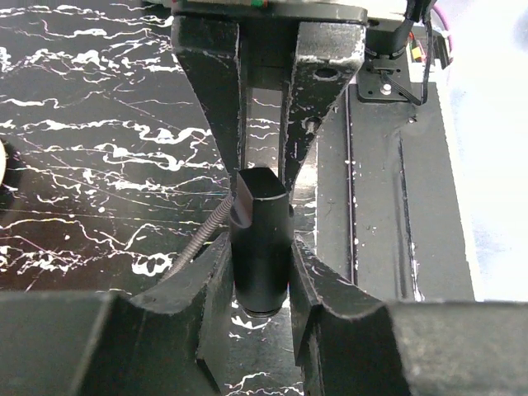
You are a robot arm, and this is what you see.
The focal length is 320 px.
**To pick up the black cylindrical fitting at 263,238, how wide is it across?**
2.3 cm.

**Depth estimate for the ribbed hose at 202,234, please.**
35.9 cm.

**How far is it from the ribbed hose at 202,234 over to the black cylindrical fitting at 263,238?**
25.5 cm.

